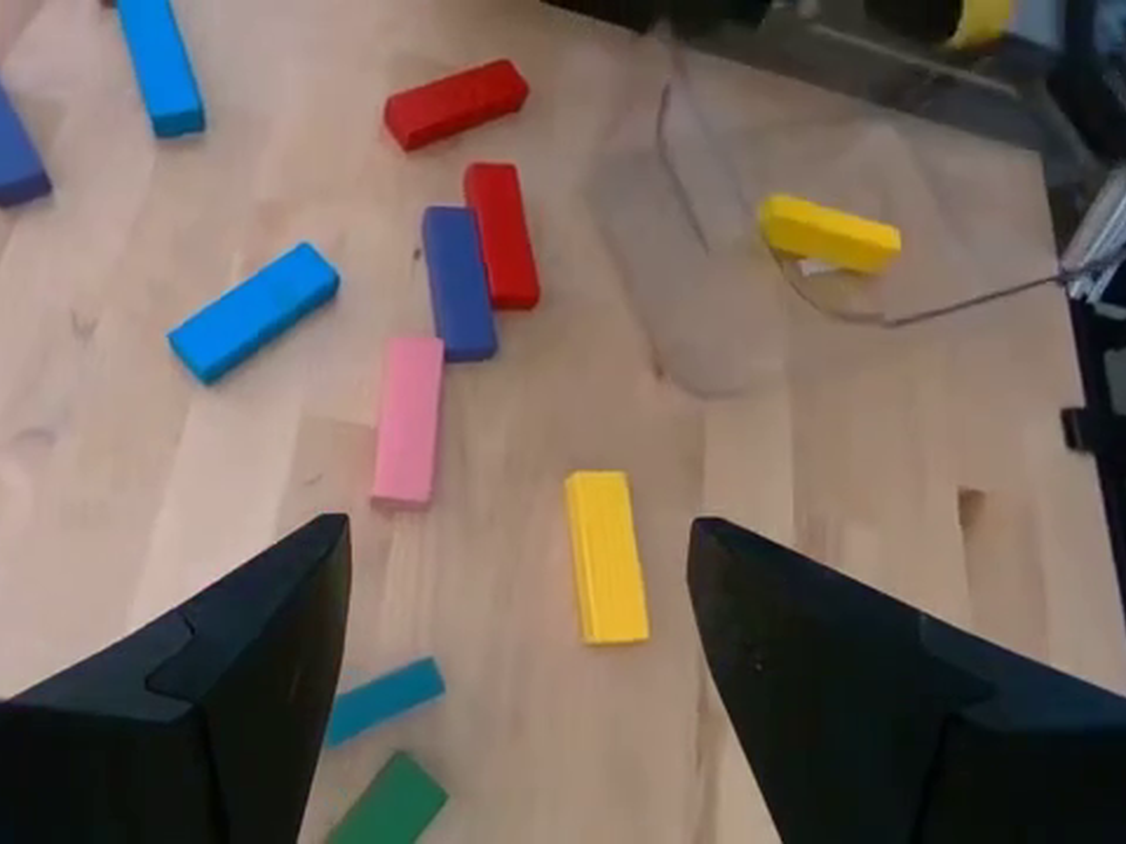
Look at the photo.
Can I get the width of the yellow block seen at 611,575? Give it in inches. Roughly is fine. Format: JSON
Answer: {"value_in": 1}
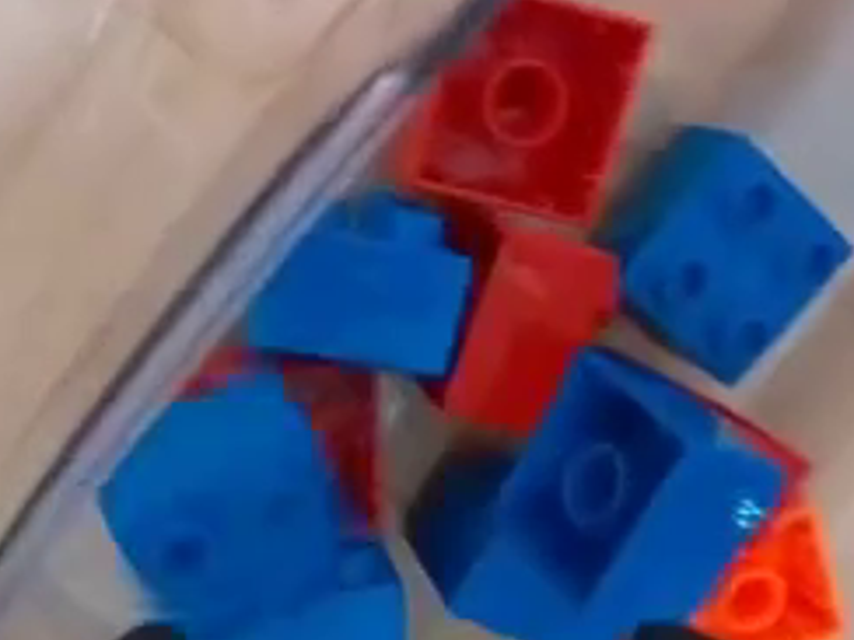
Can I get the width of the small blue block seen at 365,299? Give it in inches. Roughly is fine. Format: JSON
Answer: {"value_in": 1}
